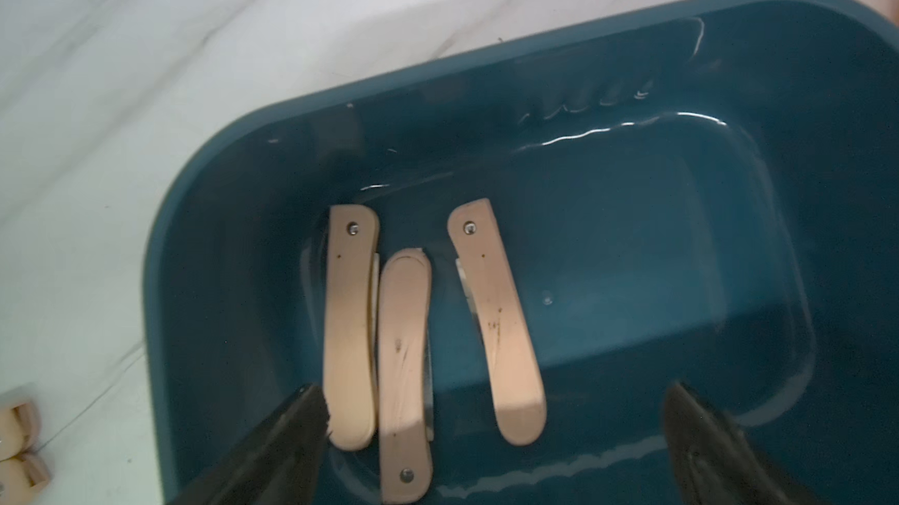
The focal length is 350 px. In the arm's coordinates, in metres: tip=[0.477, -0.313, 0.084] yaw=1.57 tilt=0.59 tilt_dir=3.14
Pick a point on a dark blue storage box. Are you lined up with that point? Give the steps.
Dark blue storage box: pixel (196, 192)
Going straight down, the gripper lands at: (485, 345)
Gap right in the image: about -0.088 m
Gap up in the image: about 0.055 m
Image right, in the arm's axes = (cos(yaw), sin(yaw)) = (cos(1.57), sin(1.57)) = (0.001, 1.000)
Image up, in the arm's axes = (-sin(yaw), cos(yaw)) = (-1.000, 0.001)
Move = gap right * image right + gap up * image up = -0.088 * (0.001, 1.000) + 0.055 * (-1.000, 0.001) = (-0.055, -0.088) m
New position = tip + move = (0.477, -0.313) + (-0.055, -0.088) = (0.422, -0.401) m
Distance to move = sqrt((-0.055)^2 + (-0.088)^2) = 0.104 m
Lined up (within 0.02 m)? 0.104 >= 0.02, so no
